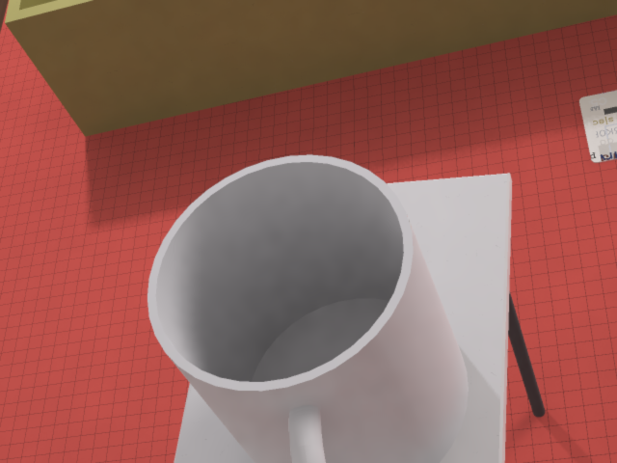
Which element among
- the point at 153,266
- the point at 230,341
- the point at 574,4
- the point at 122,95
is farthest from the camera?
the point at 122,95

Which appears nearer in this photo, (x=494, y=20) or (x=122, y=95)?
(x=494, y=20)

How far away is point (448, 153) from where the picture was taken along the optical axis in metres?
0.734

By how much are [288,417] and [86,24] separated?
47.0 centimetres

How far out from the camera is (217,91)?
81.0cm

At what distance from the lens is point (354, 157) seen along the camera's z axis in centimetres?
75.6

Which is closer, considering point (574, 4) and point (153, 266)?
point (153, 266)

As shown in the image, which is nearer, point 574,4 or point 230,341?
point 230,341

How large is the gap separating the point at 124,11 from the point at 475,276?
0.387m

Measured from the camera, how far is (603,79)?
732 millimetres

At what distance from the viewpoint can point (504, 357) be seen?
1.402 feet

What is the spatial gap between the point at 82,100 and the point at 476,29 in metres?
0.283

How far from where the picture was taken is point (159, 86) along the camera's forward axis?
2.641ft

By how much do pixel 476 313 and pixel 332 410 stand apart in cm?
10.9

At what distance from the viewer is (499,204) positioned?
0.467 m

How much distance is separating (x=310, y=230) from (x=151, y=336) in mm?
326

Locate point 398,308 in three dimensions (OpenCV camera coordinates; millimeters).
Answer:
(27, 23, 343)

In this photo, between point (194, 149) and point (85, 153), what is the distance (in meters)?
0.089

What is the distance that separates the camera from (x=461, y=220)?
18.43 inches

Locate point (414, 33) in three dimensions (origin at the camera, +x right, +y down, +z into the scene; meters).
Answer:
(0.071, -0.134, 0.769)

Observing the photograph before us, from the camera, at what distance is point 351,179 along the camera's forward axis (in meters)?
0.383

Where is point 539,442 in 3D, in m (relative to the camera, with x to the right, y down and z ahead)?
(0.123, 0.112, 0.604)

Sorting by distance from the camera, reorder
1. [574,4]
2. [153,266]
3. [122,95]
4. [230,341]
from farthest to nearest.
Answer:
[122,95] > [574,4] > [230,341] > [153,266]
